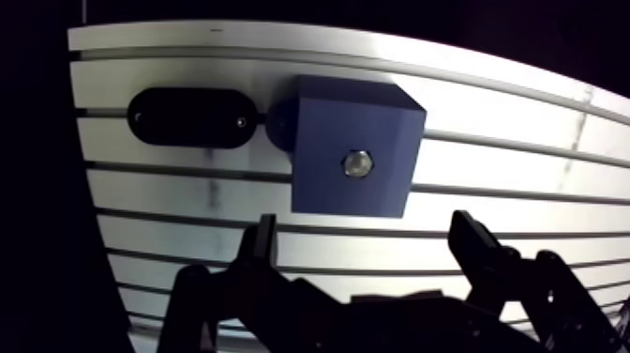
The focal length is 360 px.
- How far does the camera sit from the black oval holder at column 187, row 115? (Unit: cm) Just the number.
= 25.5
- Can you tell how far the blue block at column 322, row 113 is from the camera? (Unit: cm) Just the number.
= 19.7
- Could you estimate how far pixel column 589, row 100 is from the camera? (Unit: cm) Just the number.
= 25.8
